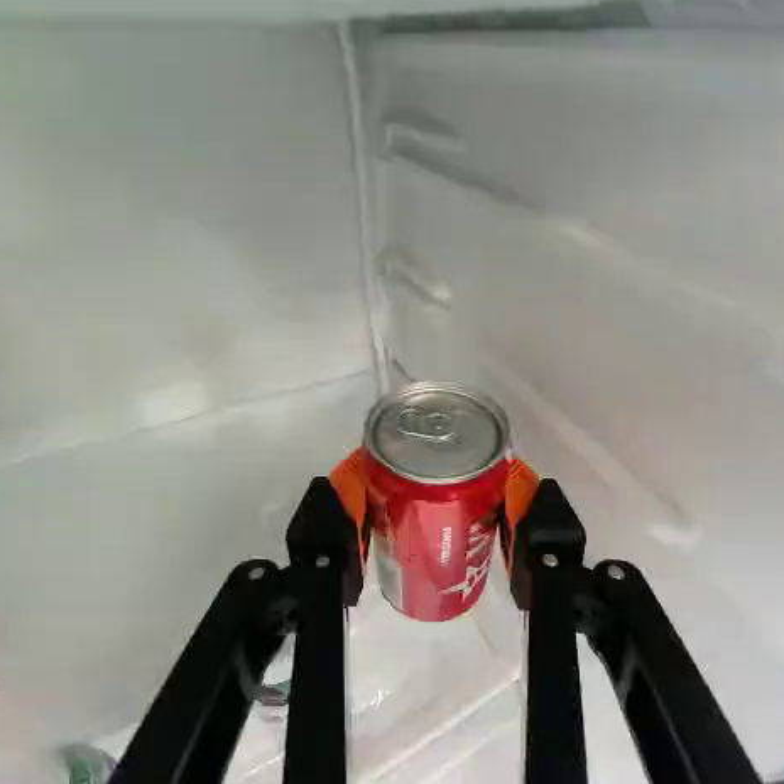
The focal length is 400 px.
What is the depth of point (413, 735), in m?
0.17
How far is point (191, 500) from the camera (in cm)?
34.3
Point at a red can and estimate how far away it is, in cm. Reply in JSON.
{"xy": [436, 436], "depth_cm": 14.5}
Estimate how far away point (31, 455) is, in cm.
27.4
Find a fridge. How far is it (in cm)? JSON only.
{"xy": [200, 210], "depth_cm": 25.7}
